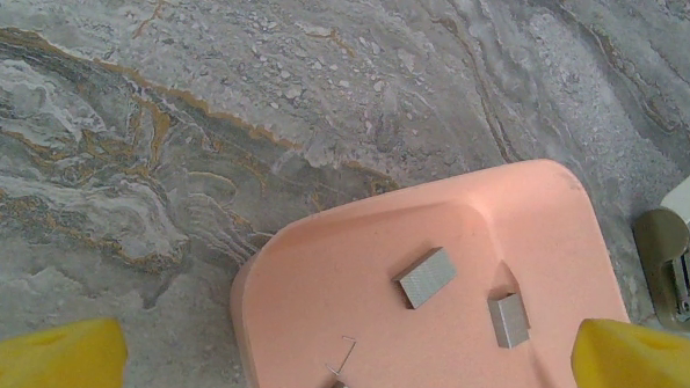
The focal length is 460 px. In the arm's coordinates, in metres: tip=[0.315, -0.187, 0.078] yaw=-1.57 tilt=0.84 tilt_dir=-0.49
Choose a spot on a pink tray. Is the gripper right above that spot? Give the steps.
Pink tray: pixel (313, 278)
Where the gripper would land: (261, 330)
Offset right in the image ≈ 0.018 m
Offset up in the image ≈ 0.016 m
Image right, in the arm's axes = (cos(yaw), sin(yaw)) = (cos(-1.57), sin(-1.57)) = (0.001, -1.000)
Image up, in the arm's axes = (-sin(yaw), cos(yaw)) = (1.000, 0.001)
Move = offset right × image right + offset up × image up = 0.018 × (0.001, -1.000) + 0.016 × (1.000, 0.001) = (0.016, -0.018) m
Target = tip + move = (0.315, -0.187) + (0.016, -0.018) = (0.331, -0.205) m
Length of the move = √(0.016² + (-0.018)²) = 0.024 m
Lined up (within 0.02 m)? 0.024 ≥ 0.02, so no
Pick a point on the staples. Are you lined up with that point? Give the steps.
Staples: pixel (426, 277)
Where the gripper would land: (261, 330)
Offset right in the image ≈ 0.061 m
Offset up in the image ≈ 0.017 m
Image right, in the arm's axes = (cos(yaw), sin(yaw)) = (cos(-1.57), sin(-1.57)) = (0.001, -1.000)
Image up, in the arm's axes = (-sin(yaw), cos(yaw)) = (1.000, 0.001)
Move = offset right × image right + offset up × image up = 0.061 × (0.001, -1.000) + 0.017 × (1.000, 0.001) = (0.017, -0.061) m
Target = tip + move = (0.315, -0.187) + (0.017, -0.061) = (0.332, -0.248) m
Length of the move = √(0.017² + (-0.061)²) = 0.063 m
Lined up (within 0.02 m)? 0.063 ≥ 0.02, so no
